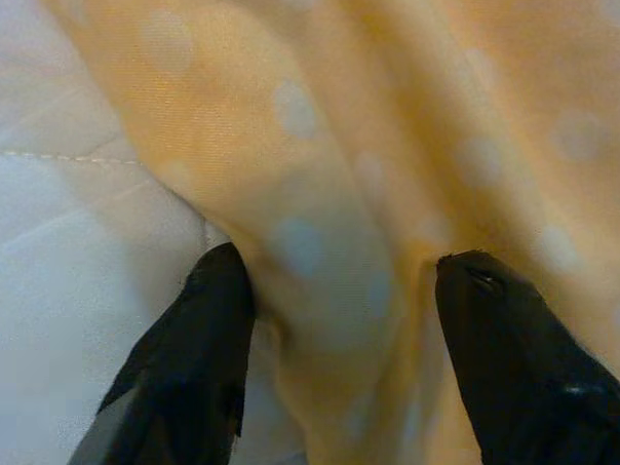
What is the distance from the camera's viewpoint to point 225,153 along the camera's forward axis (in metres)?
0.078

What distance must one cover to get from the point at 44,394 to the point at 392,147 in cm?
9.2

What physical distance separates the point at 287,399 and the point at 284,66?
0.240 feet

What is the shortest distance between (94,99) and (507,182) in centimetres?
8.8

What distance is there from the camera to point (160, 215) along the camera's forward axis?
8.9cm

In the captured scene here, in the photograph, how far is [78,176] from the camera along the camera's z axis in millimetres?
87

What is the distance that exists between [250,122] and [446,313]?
0.182 ft

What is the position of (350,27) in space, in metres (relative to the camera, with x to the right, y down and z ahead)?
(0.008, -0.042, 0.085)

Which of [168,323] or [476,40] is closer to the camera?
[168,323]

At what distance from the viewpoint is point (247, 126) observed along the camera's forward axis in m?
0.078

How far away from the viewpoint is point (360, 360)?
0.096m

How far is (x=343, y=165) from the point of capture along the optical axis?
0.287ft

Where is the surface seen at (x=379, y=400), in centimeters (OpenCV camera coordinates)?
(1.7, 4.1, 10.0)

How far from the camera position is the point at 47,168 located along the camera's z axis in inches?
3.39

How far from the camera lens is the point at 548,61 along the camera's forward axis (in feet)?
0.312

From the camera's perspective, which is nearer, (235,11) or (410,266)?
(235,11)

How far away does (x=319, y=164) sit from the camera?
0.274 ft

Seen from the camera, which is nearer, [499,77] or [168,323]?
[168,323]

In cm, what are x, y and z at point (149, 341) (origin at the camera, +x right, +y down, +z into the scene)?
(-2.6, 1.8, 6.8)

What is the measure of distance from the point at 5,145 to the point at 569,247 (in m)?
0.124
